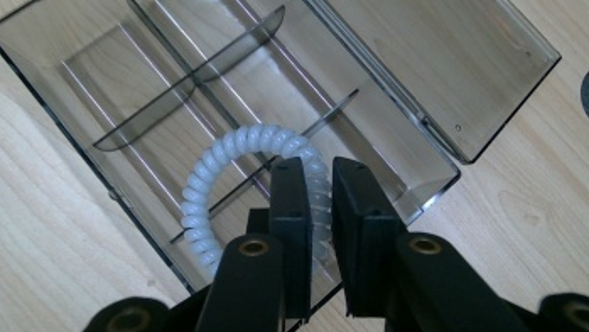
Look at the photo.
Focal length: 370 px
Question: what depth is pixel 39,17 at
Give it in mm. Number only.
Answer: 167

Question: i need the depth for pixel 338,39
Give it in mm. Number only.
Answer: 170

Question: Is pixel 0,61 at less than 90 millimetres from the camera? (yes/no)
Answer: no

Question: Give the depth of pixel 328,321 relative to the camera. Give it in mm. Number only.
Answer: 195

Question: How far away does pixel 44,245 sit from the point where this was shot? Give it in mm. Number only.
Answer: 184

